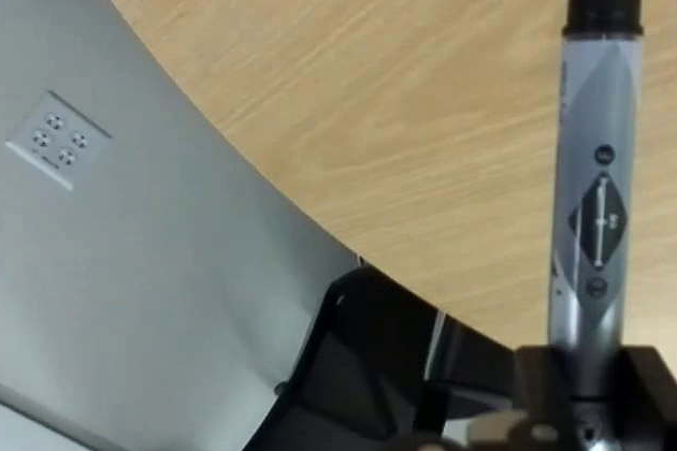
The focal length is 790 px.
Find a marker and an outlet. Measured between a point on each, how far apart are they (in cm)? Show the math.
Marker: pixel (595, 192), depth ~ 15.0 cm
Outlet: pixel (59, 140), depth ~ 130.0 cm
Difference in the image plane ~ 71.0 cm
Depth difference = 130.0 - 15.0 = 115.0 cm
Straight-line distance = sqrt(difference in the image plane**2 + depth difference**2) = sqrt(71.0**2 + 115.0**2) = 135.2 cm
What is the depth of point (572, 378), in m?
0.159
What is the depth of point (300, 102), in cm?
49.5
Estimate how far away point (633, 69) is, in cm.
14.6
